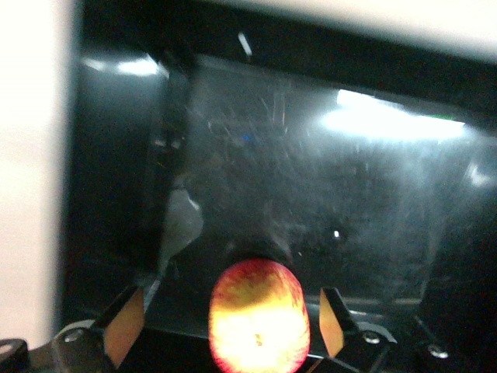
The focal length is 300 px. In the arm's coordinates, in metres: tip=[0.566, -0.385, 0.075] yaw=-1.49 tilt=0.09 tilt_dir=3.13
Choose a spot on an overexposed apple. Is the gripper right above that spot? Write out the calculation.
Overexposed apple: pixel (260, 317)
Spot straight below the gripper: (235, 274)
Gap right in the image ≈ 0.016 m
Gap up in the image ≈ -0.014 m
Image right, in the arm's axes = (cos(yaw), sin(yaw)) = (cos(-1.49), sin(-1.49)) = (0.081, -0.997)
Image up, in the arm's axes = (-sin(yaw), cos(yaw)) = (0.997, 0.081)
Move = gap right × image right + gap up × image up = 0.016 × (0.081, -0.997) + (-0.014) × (0.997, 0.081) = (-0.013, -0.017) m
Target = tip + move = (0.566, -0.385) + (-0.013, -0.017) = (0.553, -0.402) m
Length of the move = √((-0.013)² + (-0.017)²) = 0.021 m
Lined up (within 0.02 m)? 0.021 ≥ 0.02, so no
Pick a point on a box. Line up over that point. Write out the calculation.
Box: pixel (311, 155)
Spot straight below the gripper: (235, 274)
Gap right in the image ≈ 0.055 m
Gap up in the image ≈ 0.075 m
Image right, in the arm's axes = (cos(yaw), sin(yaw)) = (cos(-1.49), sin(-1.49)) = (0.081, -0.997)
Image up, in the arm's axes = (-sin(yaw), cos(yaw)) = (0.997, 0.081)
Move = gap right × image right + gap up × image up = 0.055 × (0.081, -0.997) + 0.075 × (0.997, 0.081) = (0.079, -0.049) m
Target = tip + move = (0.566, -0.385) + (0.079, -0.049) = (0.645, -0.434) m
Length of the move = √(0.079² + (-0.049)²) = 0.093 m
Already lined up (within 0.02 m)? 0.093 ≥ 0.02, so no
